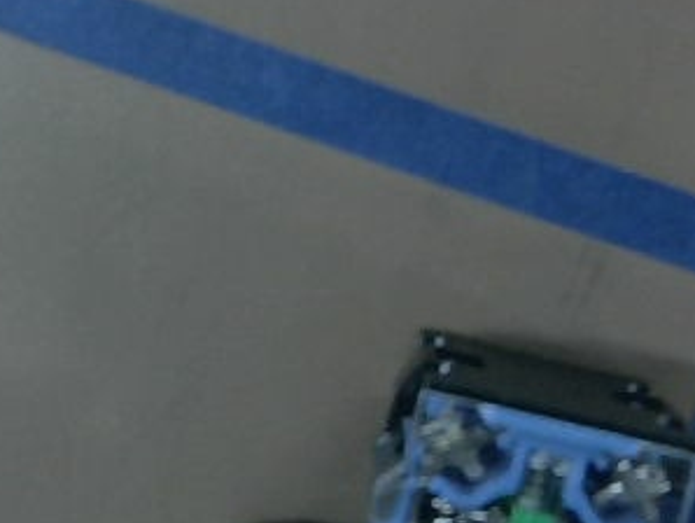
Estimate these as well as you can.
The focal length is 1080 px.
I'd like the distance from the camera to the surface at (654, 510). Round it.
About 13cm from the camera.
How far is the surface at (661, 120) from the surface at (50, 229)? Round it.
About 8cm.
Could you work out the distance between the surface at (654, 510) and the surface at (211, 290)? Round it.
I'd say 6cm.
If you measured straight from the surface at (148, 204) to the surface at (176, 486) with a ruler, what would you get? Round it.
I get 4cm.
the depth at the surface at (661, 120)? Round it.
Its depth is about 14cm.
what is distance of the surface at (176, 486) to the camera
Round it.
I'd estimate 15cm.
